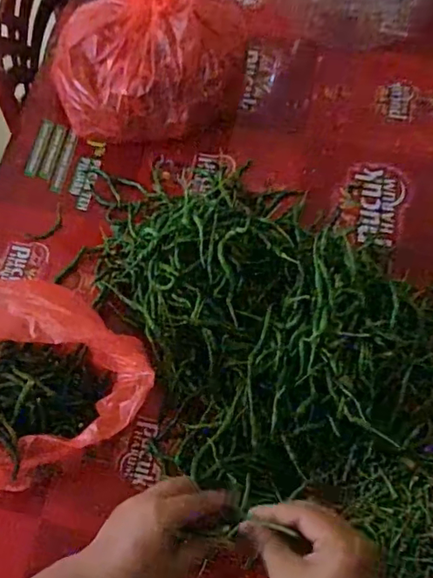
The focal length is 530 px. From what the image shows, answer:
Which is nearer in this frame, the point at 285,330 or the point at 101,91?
the point at 285,330

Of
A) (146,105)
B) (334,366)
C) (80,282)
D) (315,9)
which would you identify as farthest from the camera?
(315,9)

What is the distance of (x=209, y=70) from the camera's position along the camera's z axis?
82.9 centimetres

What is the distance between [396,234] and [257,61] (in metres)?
0.392

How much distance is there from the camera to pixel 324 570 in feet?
1.173

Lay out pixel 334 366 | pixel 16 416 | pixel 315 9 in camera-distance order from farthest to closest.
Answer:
1. pixel 315 9
2. pixel 334 366
3. pixel 16 416

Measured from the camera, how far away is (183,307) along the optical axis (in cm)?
63.5

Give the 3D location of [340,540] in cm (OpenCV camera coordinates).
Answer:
(8.7, 17.8, 36.4)

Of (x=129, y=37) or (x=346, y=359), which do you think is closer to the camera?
(x=346, y=359)

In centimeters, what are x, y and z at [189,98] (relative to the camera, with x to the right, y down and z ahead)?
(-4.6, -26.5, 82.4)

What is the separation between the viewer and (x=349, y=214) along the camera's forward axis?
84.2 cm

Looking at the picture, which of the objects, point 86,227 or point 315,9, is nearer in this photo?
point 86,227

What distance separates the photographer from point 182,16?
772 millimetres

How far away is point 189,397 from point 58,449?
0.579ft

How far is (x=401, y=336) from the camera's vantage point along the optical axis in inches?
26.26

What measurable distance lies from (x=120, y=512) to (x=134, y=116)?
597mm

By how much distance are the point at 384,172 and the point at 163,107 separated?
0.348m

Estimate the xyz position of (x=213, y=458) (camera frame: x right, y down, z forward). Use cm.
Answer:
(-0.2, 19.1, 57.5)

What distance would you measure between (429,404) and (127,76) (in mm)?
595

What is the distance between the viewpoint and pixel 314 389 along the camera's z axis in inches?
24.09

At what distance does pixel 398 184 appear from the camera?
885 mm

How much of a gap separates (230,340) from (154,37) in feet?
1.434

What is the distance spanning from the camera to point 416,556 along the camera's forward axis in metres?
0.576
